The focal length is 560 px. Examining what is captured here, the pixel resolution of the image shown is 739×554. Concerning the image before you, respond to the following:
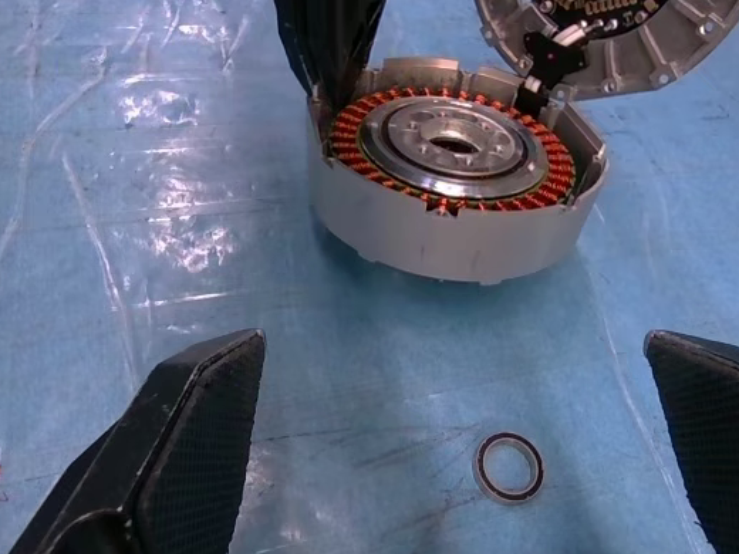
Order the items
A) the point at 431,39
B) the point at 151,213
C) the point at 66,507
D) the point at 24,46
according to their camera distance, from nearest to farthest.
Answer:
the point at 66,507, the point at 151,213, the point at 24,46, the point at 431,39

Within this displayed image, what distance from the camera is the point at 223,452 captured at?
0.082m

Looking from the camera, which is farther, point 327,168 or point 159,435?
point 327,168

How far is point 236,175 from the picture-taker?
205mm

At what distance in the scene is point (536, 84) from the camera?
7.35 inches

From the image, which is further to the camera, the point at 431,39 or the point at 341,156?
the point at 431,39

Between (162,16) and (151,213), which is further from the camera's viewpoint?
(162,16)

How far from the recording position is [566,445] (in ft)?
0.528

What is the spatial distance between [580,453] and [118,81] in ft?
0.710

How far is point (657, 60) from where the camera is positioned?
16.7 cm

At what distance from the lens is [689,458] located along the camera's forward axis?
87 millimetres

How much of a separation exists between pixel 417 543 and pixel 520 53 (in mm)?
157

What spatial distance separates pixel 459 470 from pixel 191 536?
9.8 centimetres

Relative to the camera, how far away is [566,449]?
6.29 inches

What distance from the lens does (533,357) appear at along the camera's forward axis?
0.178m

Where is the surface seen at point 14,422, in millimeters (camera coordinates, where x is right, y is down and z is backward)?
(-90, 37, -144)

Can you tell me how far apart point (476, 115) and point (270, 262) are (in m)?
0.082

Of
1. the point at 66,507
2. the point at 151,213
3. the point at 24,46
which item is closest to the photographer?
the point at 66,507

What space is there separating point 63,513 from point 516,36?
18.4 cm

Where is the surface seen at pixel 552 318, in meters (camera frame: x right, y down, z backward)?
(0.062, 0.014, -0.188)

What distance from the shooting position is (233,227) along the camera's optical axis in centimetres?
19.0

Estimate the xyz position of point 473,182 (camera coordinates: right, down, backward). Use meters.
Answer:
(0.030, -0.027, -0.160)

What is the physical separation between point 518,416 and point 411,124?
0.310 feet
